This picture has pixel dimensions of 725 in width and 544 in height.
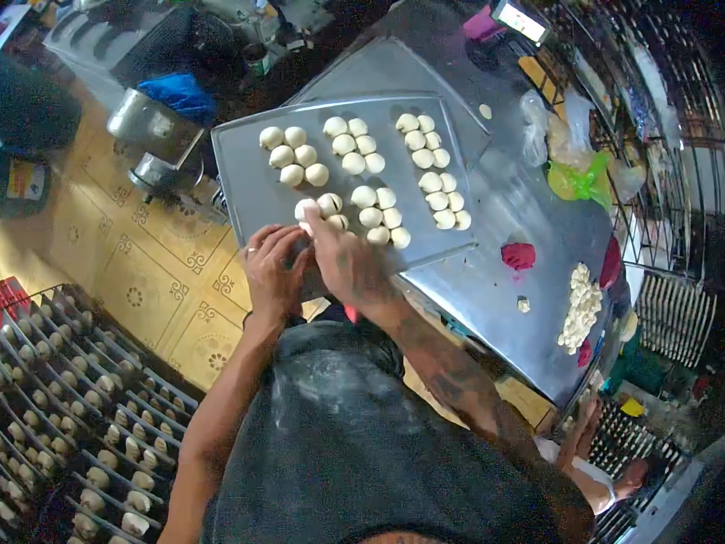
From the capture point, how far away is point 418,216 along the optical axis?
0.503m

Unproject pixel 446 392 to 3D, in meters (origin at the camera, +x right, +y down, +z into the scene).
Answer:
(0.124, 0.172, 0.365)

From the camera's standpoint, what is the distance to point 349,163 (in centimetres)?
43.7

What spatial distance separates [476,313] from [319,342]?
44.5cm

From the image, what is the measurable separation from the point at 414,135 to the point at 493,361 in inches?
57.18

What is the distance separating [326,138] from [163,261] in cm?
112.9

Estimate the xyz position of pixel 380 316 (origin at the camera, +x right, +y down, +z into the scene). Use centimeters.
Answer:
(2.5, 6.1, 38.6)

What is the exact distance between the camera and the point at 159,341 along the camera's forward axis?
1.142 meters

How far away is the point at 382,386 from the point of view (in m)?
0.353

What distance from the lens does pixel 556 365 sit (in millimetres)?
889

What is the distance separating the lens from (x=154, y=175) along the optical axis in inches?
19.64

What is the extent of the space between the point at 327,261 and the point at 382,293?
8.8cm

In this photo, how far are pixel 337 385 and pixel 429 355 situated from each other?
134mm

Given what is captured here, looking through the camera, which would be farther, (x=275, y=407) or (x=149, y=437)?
(x=149, y=437)

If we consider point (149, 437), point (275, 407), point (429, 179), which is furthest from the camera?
point (149, 437)

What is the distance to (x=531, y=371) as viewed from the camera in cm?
83.5

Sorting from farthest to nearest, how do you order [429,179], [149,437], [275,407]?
[149,437] → [429,179] → [275,407]

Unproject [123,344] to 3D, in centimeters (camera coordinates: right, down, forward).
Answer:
(-114.9, 35.4, 94.5)

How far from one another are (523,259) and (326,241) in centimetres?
59.4

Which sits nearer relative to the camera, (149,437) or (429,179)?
(429,179)

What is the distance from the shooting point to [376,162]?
1.477 feet

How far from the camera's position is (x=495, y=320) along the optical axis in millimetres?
722
